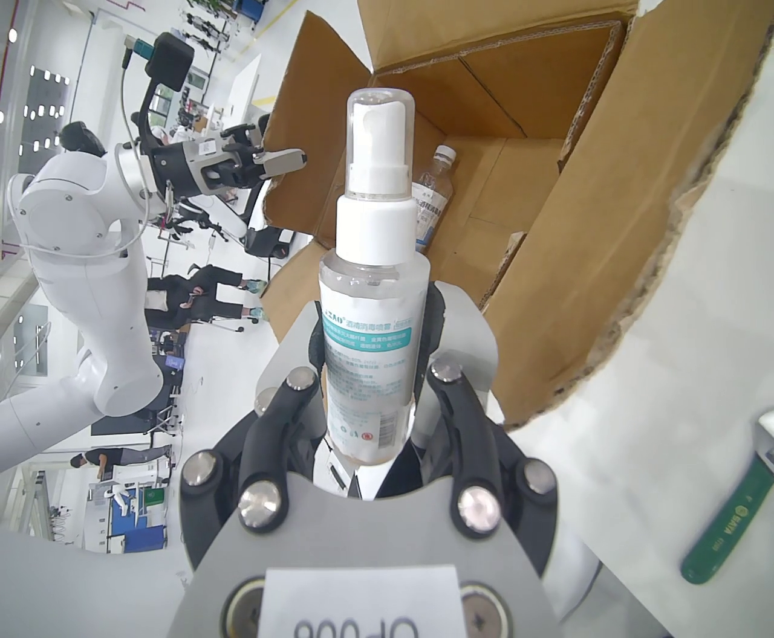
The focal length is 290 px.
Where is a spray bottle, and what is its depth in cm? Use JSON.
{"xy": [369, 290], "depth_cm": 9.3}
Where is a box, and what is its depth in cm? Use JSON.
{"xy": [484, 90], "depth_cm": 29.1}
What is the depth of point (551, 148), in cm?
32.4
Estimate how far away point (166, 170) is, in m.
0.288
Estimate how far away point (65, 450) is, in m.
4.000
